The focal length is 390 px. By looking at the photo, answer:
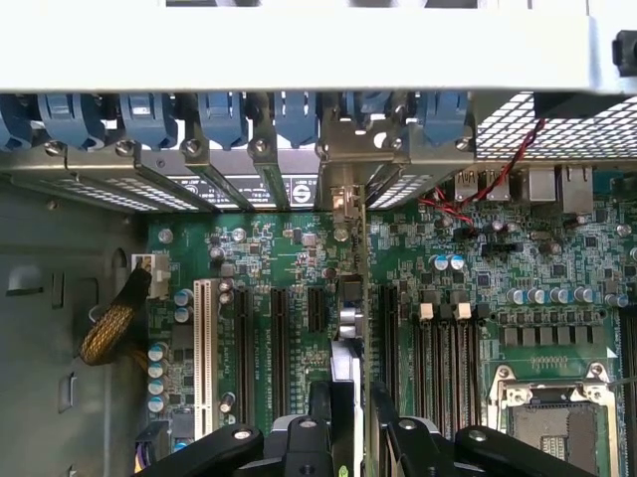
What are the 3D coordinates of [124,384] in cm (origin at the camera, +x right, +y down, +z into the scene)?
(-10.2, 7.5, 20.5)

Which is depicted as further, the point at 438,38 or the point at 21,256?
the point at 21,256

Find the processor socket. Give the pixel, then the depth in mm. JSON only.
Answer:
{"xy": [552, 417], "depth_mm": 224}

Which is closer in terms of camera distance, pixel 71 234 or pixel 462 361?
pixel 71 234

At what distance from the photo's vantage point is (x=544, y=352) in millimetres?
227

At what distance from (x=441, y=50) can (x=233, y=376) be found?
0.648 feet

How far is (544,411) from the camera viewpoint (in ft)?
0.74

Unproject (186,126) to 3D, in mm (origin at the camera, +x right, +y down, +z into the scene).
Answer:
(-38, -34, 113)

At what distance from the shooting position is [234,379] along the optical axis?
0.22m

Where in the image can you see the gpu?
[349,323]

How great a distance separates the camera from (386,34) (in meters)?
0.08

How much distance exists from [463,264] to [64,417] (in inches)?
8.25

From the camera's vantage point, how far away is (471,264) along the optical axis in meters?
0.23

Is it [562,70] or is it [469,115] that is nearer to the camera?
[562,70]

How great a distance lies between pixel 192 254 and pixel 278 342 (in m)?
0.07

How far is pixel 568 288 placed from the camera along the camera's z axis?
0.753ft

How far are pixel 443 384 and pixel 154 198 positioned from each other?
18.3 centimetres

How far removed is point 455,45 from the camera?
3.02 inches

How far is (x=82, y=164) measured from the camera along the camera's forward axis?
0.377 ft
